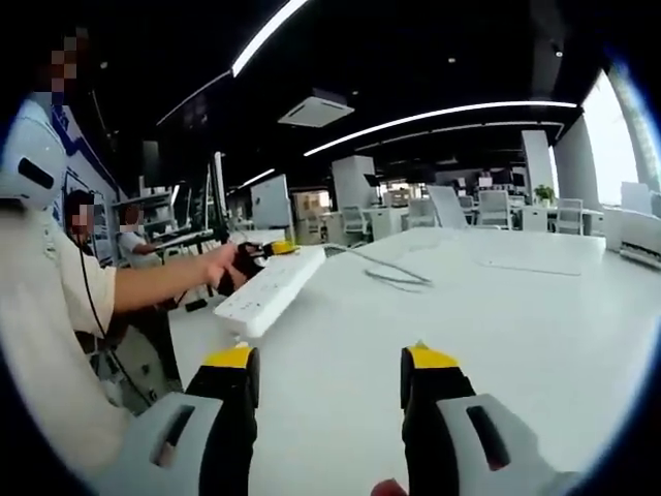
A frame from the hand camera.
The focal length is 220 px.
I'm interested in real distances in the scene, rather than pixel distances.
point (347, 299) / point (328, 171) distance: 610.7 centimeters
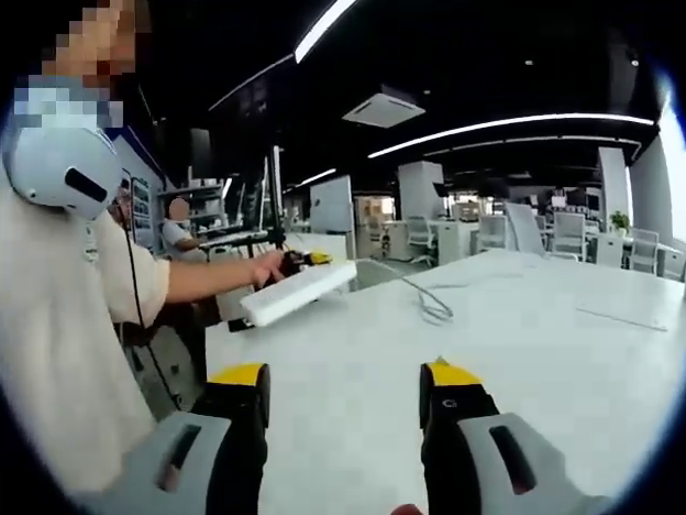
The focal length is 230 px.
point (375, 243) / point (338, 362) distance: 491.2 centimeters
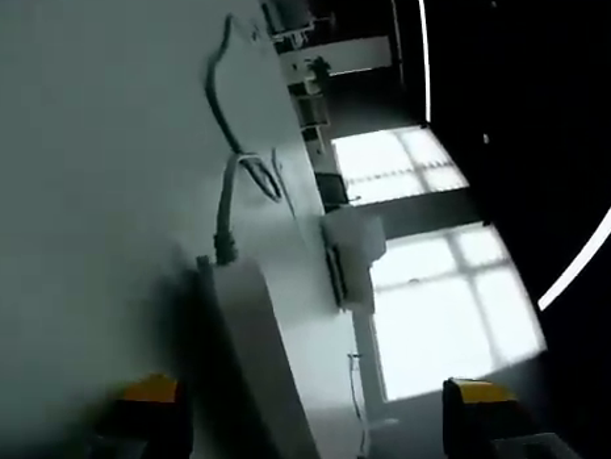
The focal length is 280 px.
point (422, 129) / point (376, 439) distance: 458.6 centimeters
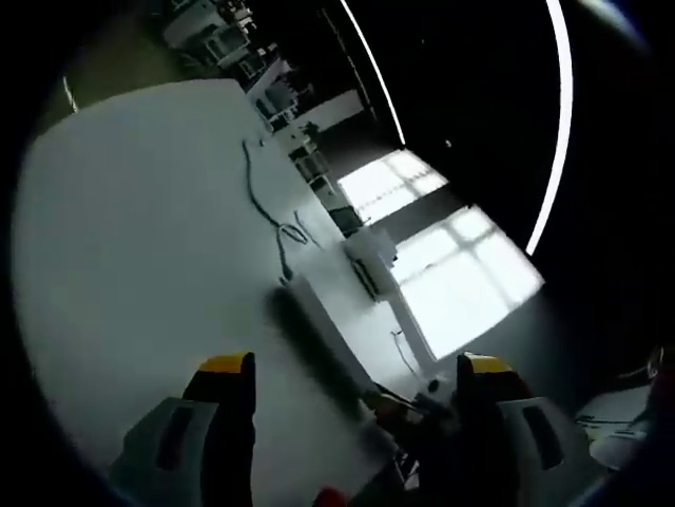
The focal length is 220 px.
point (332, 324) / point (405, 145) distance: 498.9 centimeters
